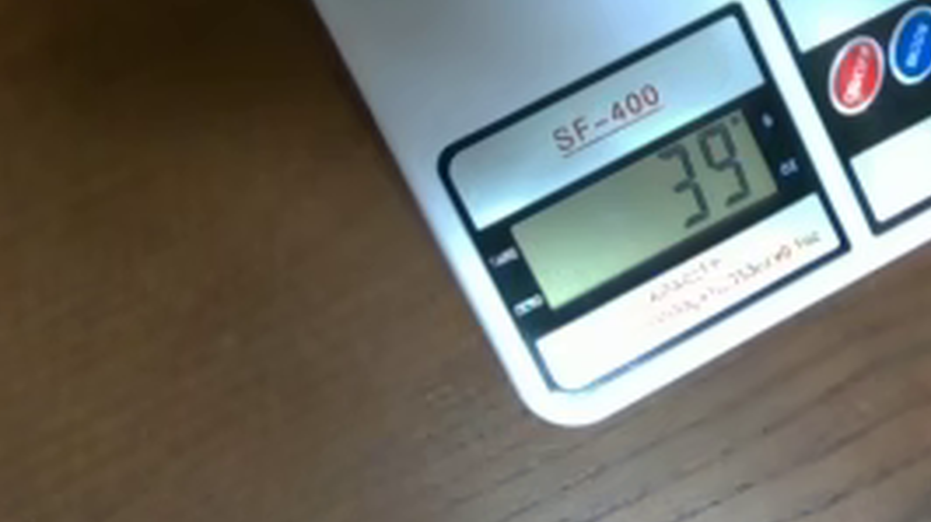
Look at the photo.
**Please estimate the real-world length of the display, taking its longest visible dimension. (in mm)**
52 mm end to end.

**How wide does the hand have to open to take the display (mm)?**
About 18 mm.

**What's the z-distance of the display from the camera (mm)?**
Somewhere near 227 mm.

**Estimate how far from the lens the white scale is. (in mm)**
226 mm from the camera.

